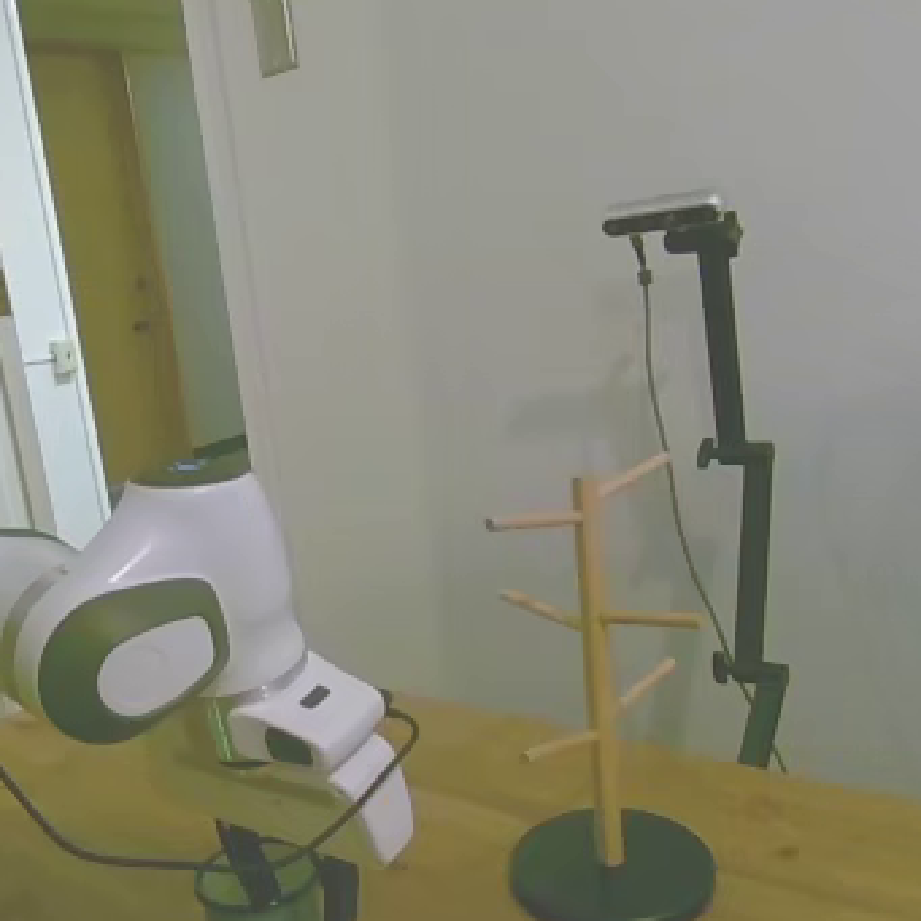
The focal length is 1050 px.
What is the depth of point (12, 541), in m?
0.640
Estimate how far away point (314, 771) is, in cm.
61.9
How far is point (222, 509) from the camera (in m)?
0.590
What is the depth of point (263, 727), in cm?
61.8
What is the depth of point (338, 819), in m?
0.640
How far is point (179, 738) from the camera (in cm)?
70.5
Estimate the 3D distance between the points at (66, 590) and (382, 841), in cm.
23.8
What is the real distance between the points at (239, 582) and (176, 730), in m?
0.156
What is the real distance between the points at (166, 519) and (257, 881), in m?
0.299
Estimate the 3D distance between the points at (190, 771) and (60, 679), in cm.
20.0
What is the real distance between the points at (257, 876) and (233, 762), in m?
0.122
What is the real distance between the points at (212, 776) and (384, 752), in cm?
13.5
